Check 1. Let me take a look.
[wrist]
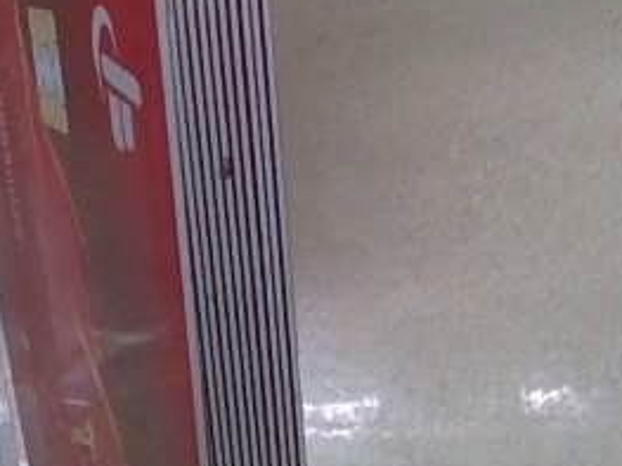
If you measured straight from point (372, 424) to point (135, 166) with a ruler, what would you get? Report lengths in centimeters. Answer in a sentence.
Point (135, 166) lies at a distance from point (372, 424) of about 11 cm.
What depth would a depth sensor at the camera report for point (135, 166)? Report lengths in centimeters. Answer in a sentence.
The camera is separated from point (135, 166) by 8 cm.
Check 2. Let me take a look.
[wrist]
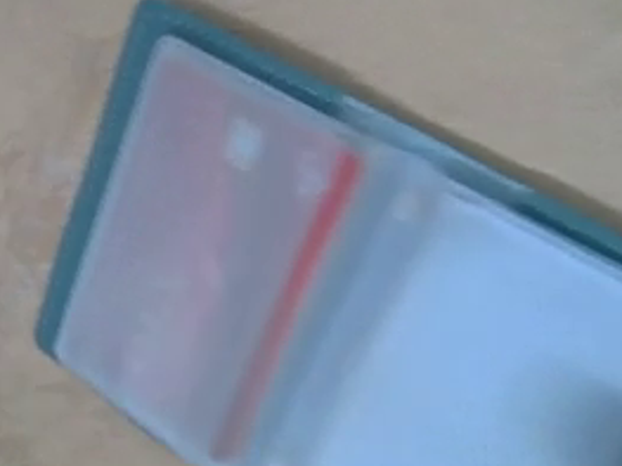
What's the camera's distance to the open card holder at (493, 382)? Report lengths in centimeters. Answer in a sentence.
The distance between the camera and the open card holder at (493, 382) comes out to 20 cm.
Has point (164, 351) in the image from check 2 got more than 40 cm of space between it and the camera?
No.
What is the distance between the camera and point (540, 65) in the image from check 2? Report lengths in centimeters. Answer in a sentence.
The camera is separated from point (540, 65) in the image from check 2 by 19 cm.
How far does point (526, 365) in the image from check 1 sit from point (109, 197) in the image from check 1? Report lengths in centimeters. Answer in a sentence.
The distance from point (109, 197) in the image from check 1 to point (526, 365) in the image from check 1 is 11 cm.
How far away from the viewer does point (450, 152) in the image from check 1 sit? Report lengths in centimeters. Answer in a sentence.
Point (450, 152) in the image from check 1 sits 17 cm from the camera.
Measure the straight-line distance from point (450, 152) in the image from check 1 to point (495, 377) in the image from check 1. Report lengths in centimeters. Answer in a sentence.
Measured point to point, point (450, 152) in the image from check 1 and point (495, 377) in the image from check 1 are 4 cm apart.
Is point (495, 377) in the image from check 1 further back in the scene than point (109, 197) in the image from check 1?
Yes.
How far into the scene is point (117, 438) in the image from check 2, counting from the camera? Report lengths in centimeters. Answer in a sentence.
Along the camera's viewing axis, point (117, 438) in the image from check 2 is 25 cm out.
